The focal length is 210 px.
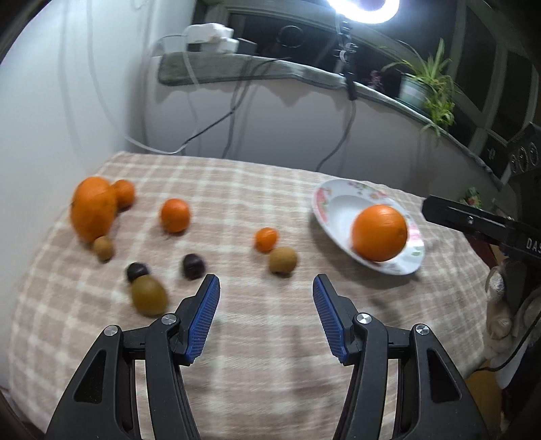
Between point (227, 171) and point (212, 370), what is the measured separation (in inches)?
11.03

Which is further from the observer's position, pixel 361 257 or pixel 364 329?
pixel 361 257

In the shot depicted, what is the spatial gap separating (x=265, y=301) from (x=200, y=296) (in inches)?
3.88

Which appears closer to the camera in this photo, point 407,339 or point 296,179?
point 407,339

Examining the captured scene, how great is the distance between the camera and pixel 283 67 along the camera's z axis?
1.163ft

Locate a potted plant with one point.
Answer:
(429, 88)

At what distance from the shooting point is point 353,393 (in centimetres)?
4.3

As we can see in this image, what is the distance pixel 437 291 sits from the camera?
0.702ft

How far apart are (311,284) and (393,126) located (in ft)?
1.685

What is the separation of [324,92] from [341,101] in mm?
50

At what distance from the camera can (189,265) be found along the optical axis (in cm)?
17.9

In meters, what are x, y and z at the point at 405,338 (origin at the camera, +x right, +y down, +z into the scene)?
(0.058, 0.047, 0.063)

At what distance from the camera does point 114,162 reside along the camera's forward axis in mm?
294

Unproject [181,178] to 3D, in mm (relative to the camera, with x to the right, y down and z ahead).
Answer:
(-130, -72, 295)

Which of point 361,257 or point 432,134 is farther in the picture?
point 432,134

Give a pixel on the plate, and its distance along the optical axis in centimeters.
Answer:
(324,199), 27.5 centimeters

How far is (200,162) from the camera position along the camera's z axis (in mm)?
333

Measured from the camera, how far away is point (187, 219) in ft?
0.708

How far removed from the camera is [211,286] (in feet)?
0.348
